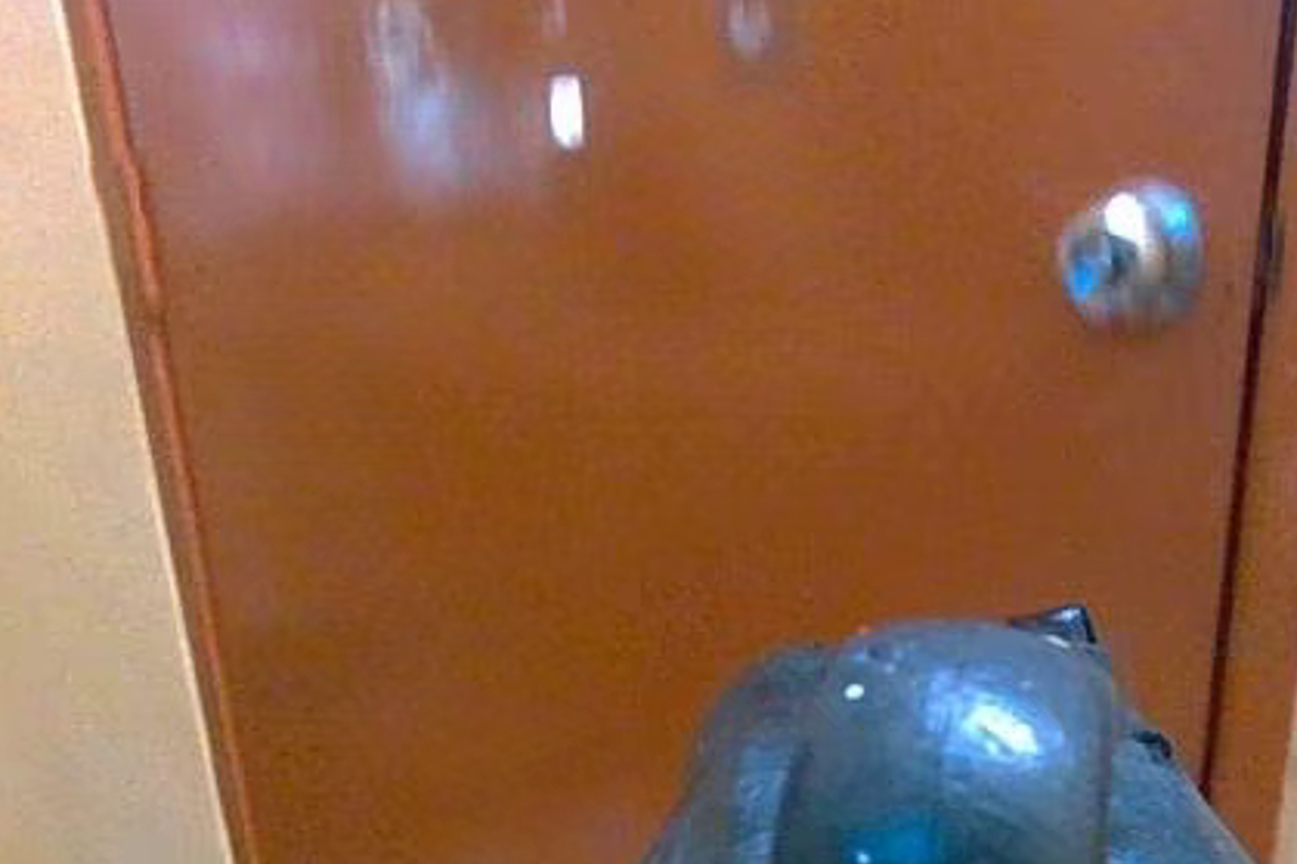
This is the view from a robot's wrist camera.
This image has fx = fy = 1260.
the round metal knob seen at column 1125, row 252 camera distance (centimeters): 56.2
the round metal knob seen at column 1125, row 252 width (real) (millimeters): 64
